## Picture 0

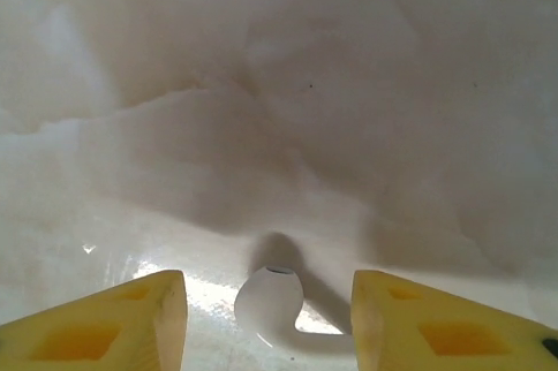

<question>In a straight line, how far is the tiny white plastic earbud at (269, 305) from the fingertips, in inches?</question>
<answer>around 0.5 inches</answer>
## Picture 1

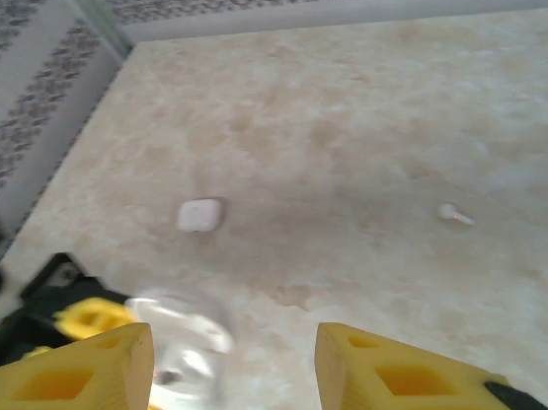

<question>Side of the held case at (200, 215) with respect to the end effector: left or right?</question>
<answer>left</answer>
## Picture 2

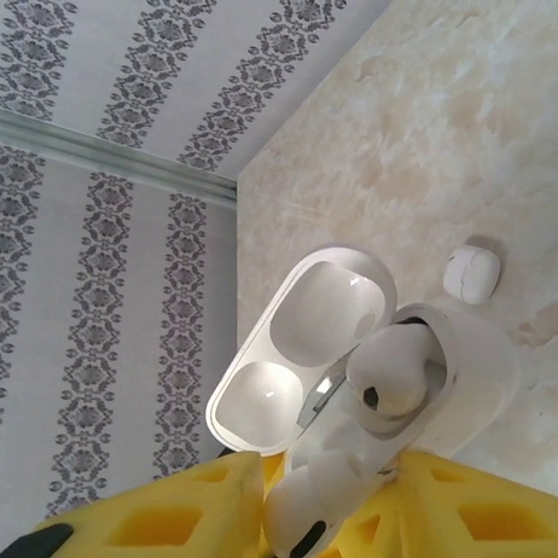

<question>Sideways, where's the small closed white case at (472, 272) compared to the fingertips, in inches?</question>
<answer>right by 4.6 inches</answer>
